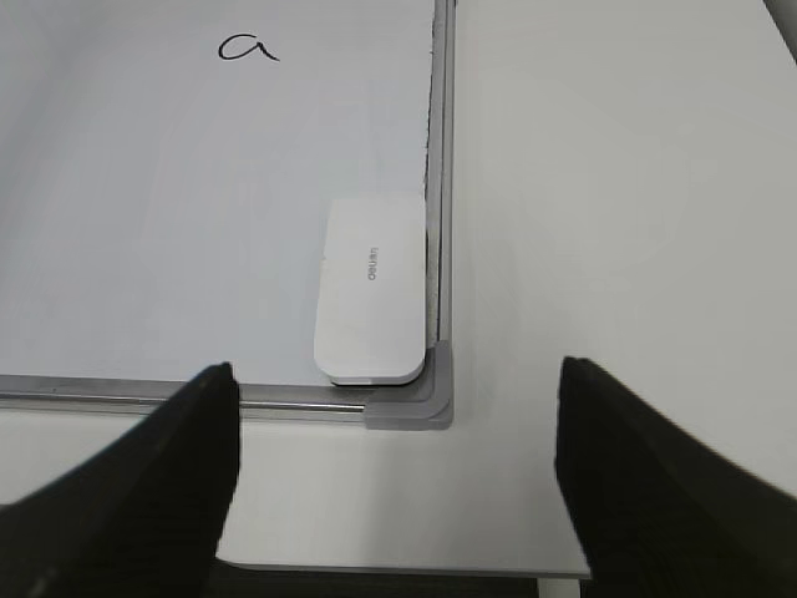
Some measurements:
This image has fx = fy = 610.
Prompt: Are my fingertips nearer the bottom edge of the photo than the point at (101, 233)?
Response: Yes.

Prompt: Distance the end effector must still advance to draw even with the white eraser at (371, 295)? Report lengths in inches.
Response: Close to 8.5 inches.

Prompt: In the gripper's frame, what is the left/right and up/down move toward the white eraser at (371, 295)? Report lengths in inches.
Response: Shift 0.4 inches to the left and 3.3 inches down.

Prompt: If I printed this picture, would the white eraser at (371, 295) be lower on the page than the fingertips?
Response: No.

